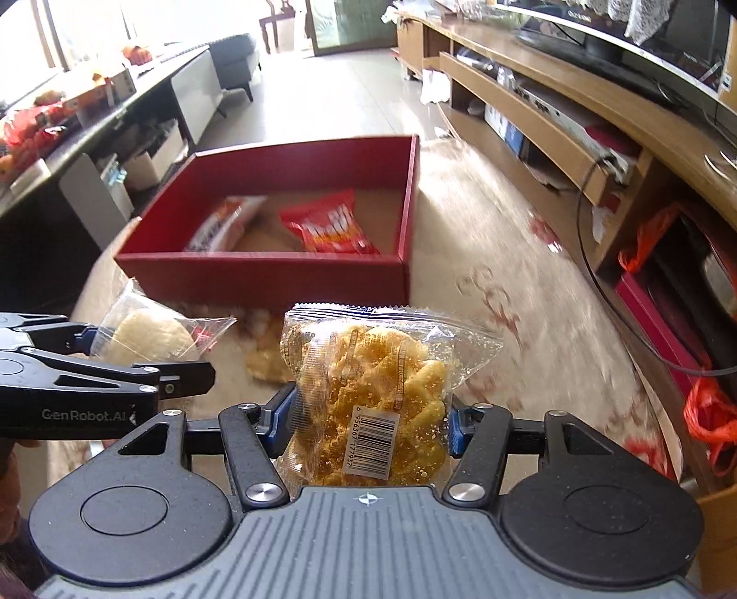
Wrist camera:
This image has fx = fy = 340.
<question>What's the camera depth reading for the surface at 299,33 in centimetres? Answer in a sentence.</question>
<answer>It's about 210.8 centimetres away.</answer>
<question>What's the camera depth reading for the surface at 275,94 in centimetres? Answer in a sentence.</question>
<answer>It's about 149.7 centimetres away.</answer>
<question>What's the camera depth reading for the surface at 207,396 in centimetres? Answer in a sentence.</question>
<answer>It's about 25.3 centimetres away.</answer>
